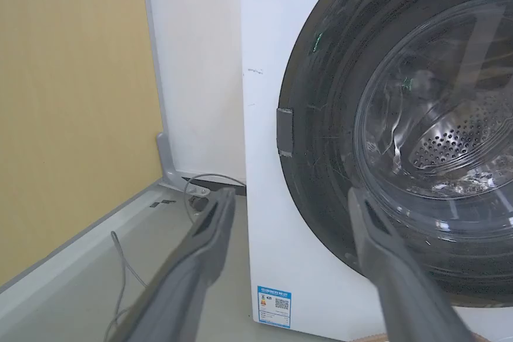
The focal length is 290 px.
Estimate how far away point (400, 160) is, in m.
0.426
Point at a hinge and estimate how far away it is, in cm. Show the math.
Pixel: (285, 130)
Endpoints: (284, 107), (284, 157)
Span in pixels = 157 - 107 = 50 px
Physical span ≈ 6.3 cm
Distance from the camera = focal length * physical span / span in pixels = 290 * 6.3 / 50 = 36.5 cm
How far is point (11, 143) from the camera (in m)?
0.587
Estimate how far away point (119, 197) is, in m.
0.897
